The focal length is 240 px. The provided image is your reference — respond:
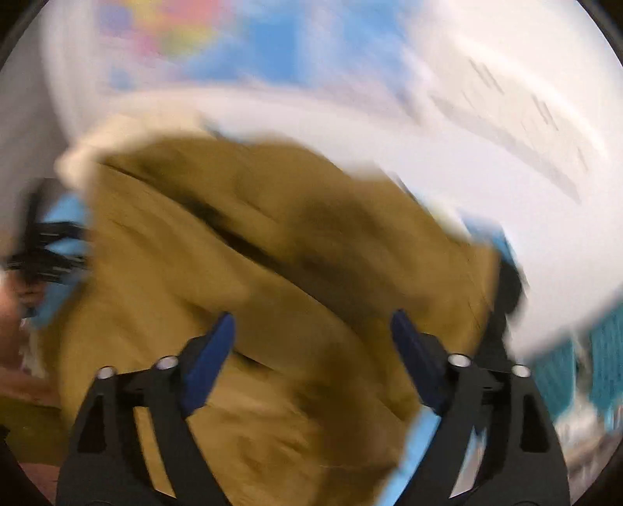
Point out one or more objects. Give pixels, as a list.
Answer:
- jacket (272, 253)
- map (194, 35)

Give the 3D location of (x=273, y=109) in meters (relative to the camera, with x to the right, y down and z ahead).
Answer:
(-0.057, -0.227, 0.324)

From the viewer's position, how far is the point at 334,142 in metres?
0.334

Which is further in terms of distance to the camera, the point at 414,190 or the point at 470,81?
the point at 414,190

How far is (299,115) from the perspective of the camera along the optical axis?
12.56 inches

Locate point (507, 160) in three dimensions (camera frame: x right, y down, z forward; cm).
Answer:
(25.3, -12.1, 21.3)

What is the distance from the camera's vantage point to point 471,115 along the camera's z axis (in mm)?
202

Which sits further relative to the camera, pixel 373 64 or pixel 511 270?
pixel 511 270

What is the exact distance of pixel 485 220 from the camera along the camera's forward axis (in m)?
0.295

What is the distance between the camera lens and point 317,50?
0.735ft

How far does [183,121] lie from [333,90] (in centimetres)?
33.8

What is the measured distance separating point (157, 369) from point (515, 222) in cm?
42.6

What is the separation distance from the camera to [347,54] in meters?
0.215

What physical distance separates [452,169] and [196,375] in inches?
13.62

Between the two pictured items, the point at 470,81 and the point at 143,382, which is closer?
the point at 143,382

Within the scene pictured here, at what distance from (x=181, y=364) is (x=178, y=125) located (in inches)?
20.89

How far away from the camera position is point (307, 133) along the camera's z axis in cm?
34.1

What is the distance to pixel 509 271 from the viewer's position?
28.0 cm
